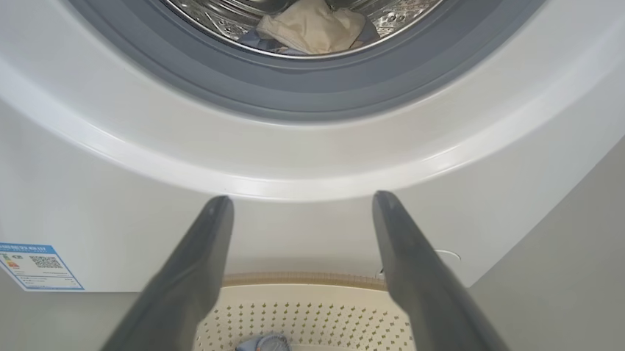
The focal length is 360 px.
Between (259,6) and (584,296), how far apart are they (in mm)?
654

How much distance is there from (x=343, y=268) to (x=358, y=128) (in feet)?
0.73

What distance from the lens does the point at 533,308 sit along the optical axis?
1.724 feet

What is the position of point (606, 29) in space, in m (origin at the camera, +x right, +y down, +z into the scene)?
(0.206, -0.102, 0.236)

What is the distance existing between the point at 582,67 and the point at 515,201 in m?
0.16

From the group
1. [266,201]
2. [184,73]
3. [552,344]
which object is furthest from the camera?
[552,344]

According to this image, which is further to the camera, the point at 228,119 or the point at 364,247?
the point at 364,247

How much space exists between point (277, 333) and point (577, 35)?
0.41 m

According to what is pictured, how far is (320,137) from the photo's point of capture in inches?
11.94

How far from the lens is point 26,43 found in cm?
20.8

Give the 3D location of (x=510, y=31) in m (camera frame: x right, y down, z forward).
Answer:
(0.136, -0.099, 0.237)

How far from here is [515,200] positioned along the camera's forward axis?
369mm

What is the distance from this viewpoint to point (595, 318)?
1.717 ft

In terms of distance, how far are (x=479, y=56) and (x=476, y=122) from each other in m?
0.07

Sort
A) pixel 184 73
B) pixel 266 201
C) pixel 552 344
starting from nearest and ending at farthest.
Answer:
pixel 184 73 < pixel 266 201 < pixel 552 344

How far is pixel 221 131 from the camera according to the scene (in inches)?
11.26

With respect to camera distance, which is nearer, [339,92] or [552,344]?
[339,92]

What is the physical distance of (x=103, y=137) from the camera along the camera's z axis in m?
0.27

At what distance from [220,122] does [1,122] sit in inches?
5.79

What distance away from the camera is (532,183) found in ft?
1.14

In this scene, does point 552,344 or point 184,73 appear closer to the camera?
point 184,73

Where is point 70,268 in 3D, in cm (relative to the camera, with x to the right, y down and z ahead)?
(-26.7, 10.3, 40.2)

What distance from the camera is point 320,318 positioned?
43.0cm
